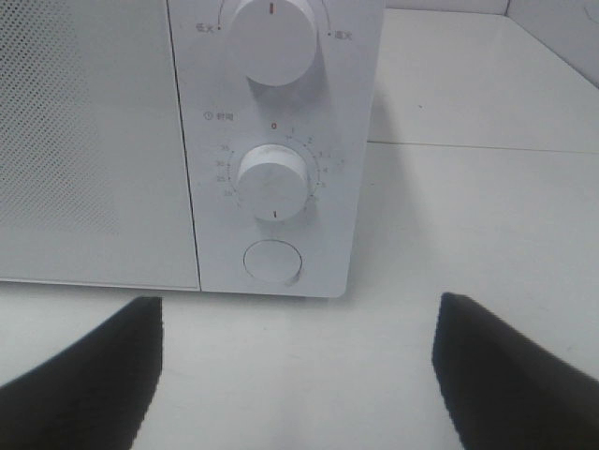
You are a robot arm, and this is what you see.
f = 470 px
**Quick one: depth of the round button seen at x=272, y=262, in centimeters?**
About 27.9 centimeters.

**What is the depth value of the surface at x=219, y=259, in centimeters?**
About 27.9 centimeters.

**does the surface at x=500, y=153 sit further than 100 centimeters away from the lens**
No.

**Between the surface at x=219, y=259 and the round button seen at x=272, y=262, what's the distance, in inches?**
About 1.3 inches.

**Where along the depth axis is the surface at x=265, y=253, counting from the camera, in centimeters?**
About 27.6 centimeters.

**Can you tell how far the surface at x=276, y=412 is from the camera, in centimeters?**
About 25.2 centimeters.

